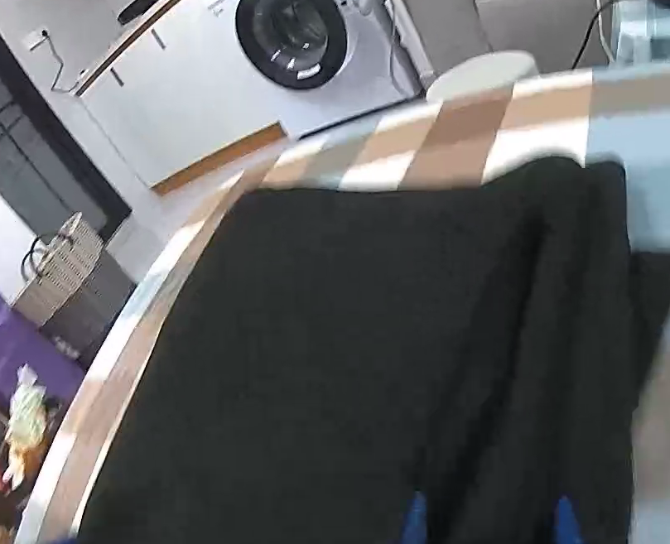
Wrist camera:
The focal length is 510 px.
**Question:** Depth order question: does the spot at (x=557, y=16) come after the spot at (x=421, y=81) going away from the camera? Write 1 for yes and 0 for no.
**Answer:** 0

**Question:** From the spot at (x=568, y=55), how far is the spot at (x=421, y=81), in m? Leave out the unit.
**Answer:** 0.64

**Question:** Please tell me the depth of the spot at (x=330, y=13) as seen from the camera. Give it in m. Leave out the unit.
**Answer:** 1.53

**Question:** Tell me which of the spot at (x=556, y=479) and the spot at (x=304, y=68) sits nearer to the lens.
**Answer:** spot at (x=556, y=479)

